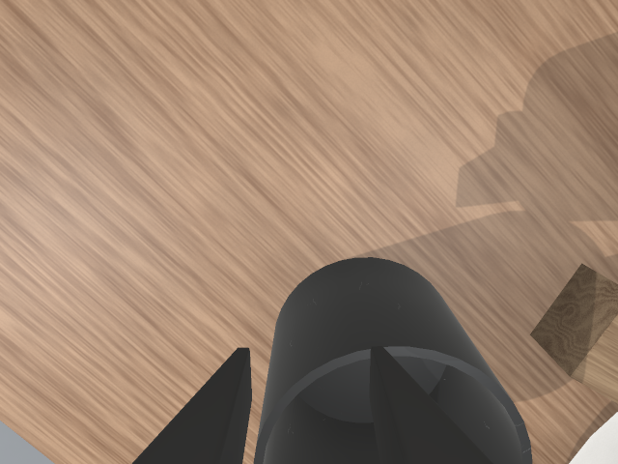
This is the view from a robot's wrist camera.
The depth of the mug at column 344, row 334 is 17 cm.
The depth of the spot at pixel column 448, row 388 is 24 cm.
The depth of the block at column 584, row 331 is 22 cm.
